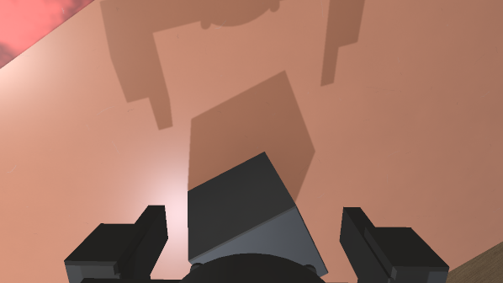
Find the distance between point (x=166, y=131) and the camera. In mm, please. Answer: 165 millimeters
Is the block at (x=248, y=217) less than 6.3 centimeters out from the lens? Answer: No
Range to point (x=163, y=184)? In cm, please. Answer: 18.1 centimeters
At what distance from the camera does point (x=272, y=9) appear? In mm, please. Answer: 149 millimeters
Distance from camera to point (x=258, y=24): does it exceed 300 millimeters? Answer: No
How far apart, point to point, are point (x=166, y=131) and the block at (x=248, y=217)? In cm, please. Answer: 7.5 centimeters
